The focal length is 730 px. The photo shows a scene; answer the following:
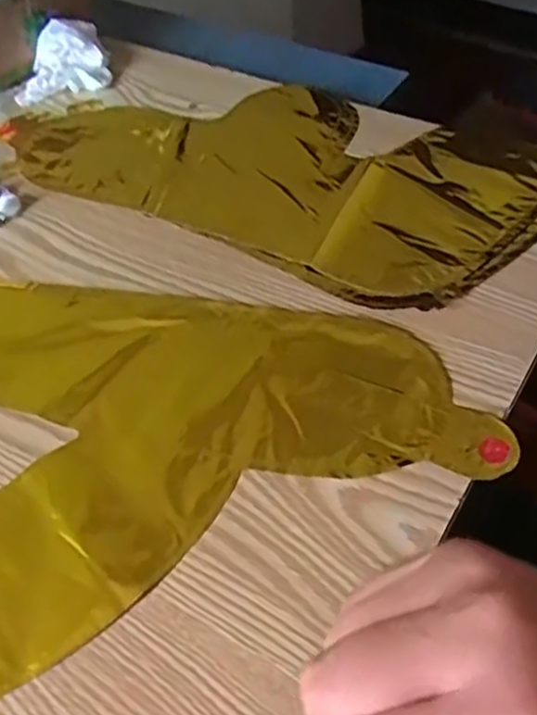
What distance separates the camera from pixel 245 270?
462 millimetres

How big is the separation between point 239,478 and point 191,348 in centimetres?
9.1

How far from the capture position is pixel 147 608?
325 mm

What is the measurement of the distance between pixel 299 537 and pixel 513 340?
169 mm

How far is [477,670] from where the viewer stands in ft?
0.534

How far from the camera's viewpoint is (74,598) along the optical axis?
12.98 inches

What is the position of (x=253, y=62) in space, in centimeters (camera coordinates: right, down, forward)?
(-1.5, -29.7, 72.1)

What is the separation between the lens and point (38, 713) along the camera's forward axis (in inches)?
11.86

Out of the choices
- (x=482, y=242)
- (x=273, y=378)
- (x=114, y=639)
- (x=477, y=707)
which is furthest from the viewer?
(x=482, y=242)

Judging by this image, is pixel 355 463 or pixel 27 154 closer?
pixel 355 463

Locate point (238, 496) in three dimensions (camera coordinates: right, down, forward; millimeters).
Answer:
(-14, 68, 358)

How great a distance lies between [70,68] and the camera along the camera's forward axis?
2.053 feet

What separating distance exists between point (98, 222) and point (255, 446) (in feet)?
0.723

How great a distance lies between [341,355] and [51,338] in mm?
174

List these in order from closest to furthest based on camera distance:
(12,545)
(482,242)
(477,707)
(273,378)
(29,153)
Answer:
(477,707)
(12,545)
(273,378)
(482,242)
(29,153)

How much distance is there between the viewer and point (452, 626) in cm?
17.2

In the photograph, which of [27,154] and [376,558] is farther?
[27,154]

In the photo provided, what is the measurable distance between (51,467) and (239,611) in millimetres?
127

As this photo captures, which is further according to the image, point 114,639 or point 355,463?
point 355,463

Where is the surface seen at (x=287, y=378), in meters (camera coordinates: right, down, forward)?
(0.011, 0.011, 0.404)

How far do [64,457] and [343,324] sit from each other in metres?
0.171

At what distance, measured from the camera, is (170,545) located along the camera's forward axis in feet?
1.126

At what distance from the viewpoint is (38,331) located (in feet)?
1.453
